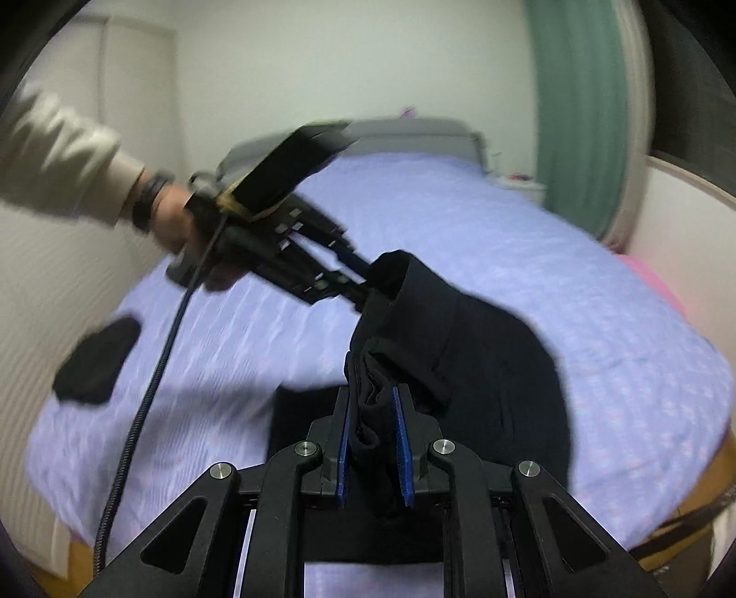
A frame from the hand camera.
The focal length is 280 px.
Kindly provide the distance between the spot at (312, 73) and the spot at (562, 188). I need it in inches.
roughly 80.1 inches
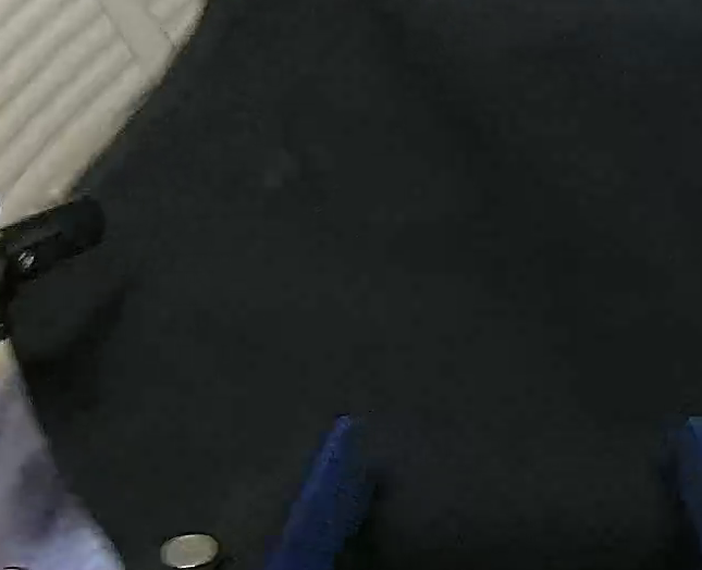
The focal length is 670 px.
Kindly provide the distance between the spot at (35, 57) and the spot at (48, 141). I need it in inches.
roughly 4.5 inches
